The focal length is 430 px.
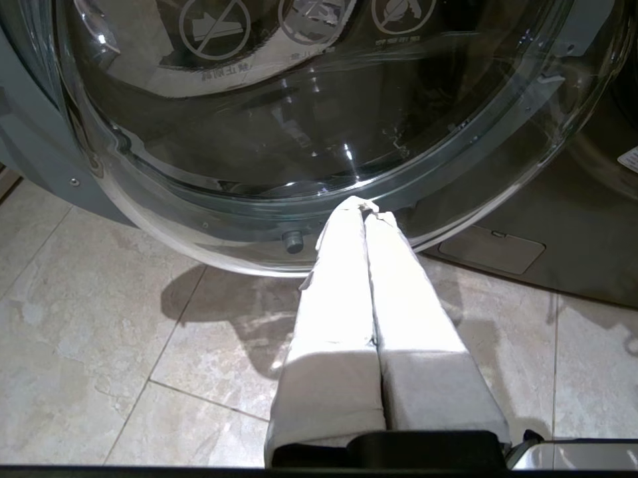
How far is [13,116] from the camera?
0.313 metres

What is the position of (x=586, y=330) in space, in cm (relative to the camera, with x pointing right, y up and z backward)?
(47.9, -16.4, -76.8)

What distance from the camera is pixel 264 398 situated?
2.332 ft

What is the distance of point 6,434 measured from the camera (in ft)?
2.216

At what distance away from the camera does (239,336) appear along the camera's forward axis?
758 mm

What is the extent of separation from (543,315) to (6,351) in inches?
37.28

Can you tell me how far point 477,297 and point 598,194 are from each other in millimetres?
285

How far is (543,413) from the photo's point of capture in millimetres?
699

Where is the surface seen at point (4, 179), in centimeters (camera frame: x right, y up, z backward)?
(-65.6, 12.4, -90.7)

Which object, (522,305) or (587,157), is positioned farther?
(522,305)

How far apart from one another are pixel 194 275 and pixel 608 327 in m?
0.760

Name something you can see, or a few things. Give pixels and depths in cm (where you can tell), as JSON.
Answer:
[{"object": "round grey-framed glass washer door", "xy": [296, 132]}, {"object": "beige stone-tiled floor", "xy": [64, 332], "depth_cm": 75.7}]

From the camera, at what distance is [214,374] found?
72.6 cm

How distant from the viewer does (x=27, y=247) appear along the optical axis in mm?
844

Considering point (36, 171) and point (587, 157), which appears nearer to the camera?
point (36, 171)

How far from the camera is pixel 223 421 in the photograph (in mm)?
689

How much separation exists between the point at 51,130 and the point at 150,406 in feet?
1.696

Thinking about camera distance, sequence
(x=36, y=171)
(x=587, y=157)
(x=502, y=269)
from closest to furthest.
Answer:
(x=36, y=171) → (x=587, y=157) → (x=502, y=269)
